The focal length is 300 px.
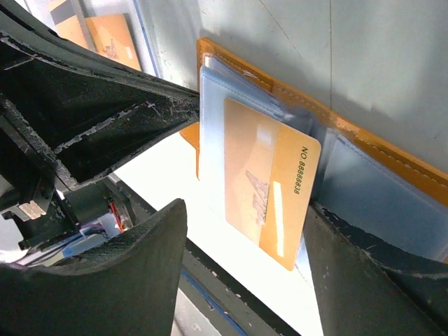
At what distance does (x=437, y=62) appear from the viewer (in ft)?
0.27

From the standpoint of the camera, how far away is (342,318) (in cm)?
8.4

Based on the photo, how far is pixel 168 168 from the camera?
28.4 cm

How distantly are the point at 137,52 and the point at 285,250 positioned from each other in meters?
0.18

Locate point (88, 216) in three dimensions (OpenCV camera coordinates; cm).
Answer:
(-21.6, 7.8, 49.8)

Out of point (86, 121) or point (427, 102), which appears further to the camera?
point (86, 121)

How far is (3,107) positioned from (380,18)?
147 millimetres

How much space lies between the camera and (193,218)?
0.954 feet

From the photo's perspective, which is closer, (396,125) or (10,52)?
(396,125)

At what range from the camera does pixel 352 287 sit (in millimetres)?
76

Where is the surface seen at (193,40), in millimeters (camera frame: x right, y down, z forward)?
(-17, -71, 170)

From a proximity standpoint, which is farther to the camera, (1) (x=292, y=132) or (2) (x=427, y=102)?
(1) (x=292, y=132)

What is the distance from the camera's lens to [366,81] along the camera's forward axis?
0.10 metres

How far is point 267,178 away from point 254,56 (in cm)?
5.7

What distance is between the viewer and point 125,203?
46.4cm

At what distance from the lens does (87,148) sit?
164 mm

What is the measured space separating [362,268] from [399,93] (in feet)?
0.19
